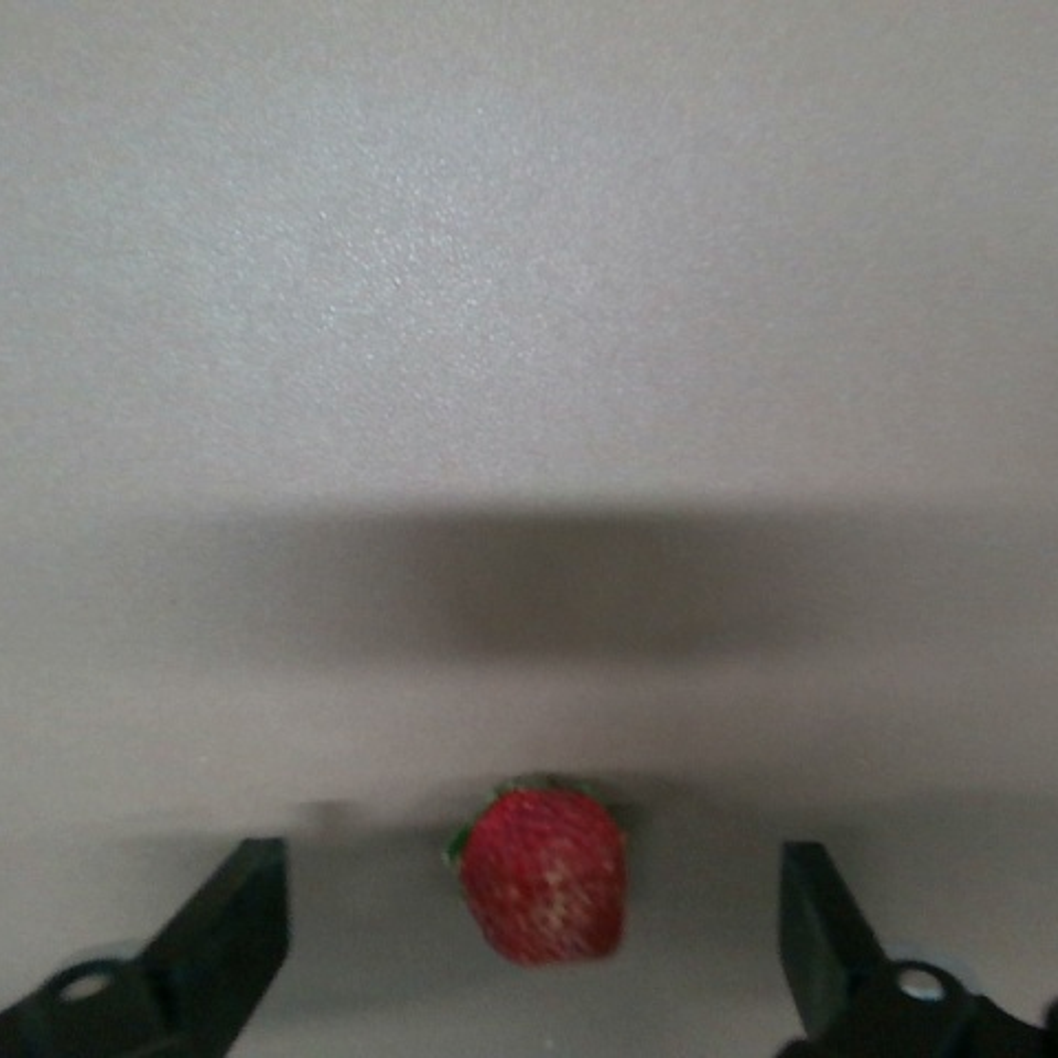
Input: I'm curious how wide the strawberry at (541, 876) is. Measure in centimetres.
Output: 3.2
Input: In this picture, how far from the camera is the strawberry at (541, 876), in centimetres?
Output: 15.2
